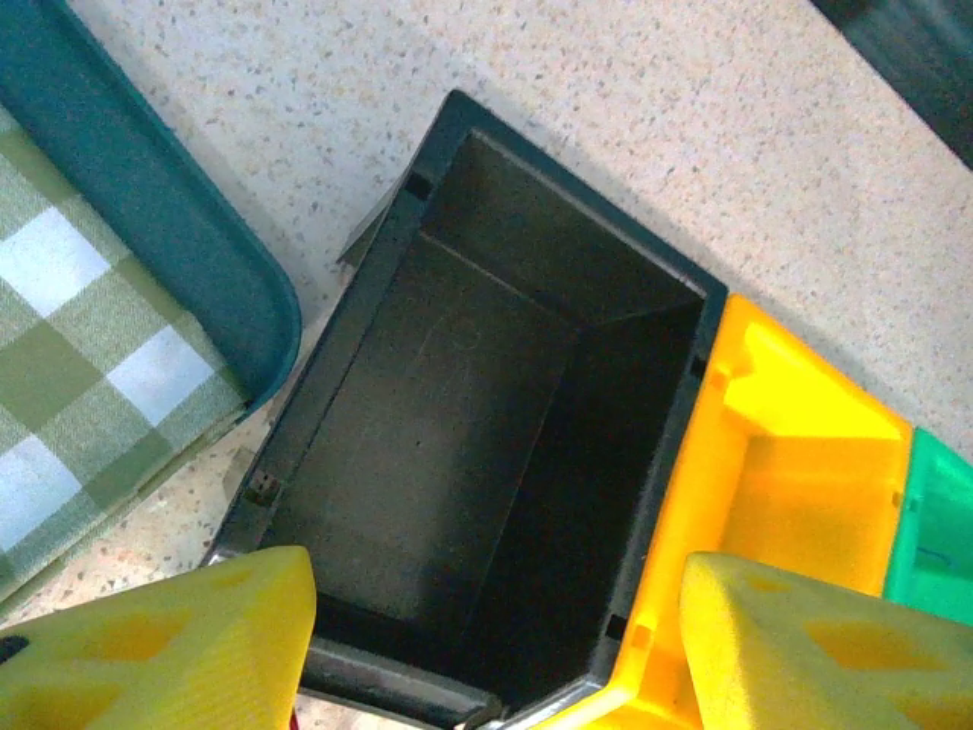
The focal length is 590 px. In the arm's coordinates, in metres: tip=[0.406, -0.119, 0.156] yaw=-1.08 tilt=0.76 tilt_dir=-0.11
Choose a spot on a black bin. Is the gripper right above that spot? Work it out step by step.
Black bin: pixel (455, 441)
Spot straight below the gripper: (314, 501)
Error right in the image ~ 0.055 m
Error up in the image ~ 0.023 m
Image right, in the arm's axes = (cos(yaw), sin(yaw)) = (cos(-1.08), sin(-1.08)) = (0.471, -0.882)
Image up, in the arm's axes = (-sin(yaw), cos(yaw)) = (0.882, 0.471)
Move = error right * image right + error up * image up = 0.055 * (0.471, -0.882) + 0.023 * (0.882, 0.471) = (0.046, -0.038) m
New position = tip + move = (0.406, -0.119) + (0.046, -0.038) = (0.452, -0.157) m
Length of the move = sqrt(0.046**2 + (-0.038)**2) = 0.060 m
Lined up (within 0.02 m)? 0.060 >= 0.02, so no
